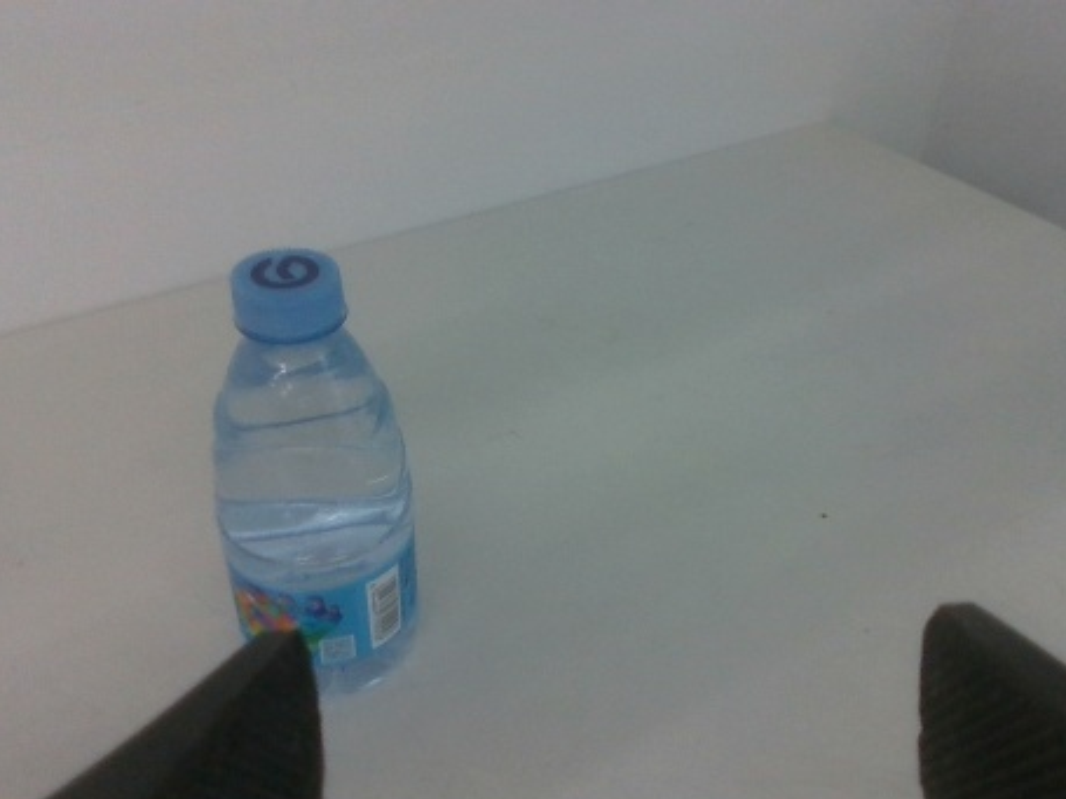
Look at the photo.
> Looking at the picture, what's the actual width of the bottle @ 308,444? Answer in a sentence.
From the image, the width of the bottle @ 308,444 is estimated at 0.059 m.
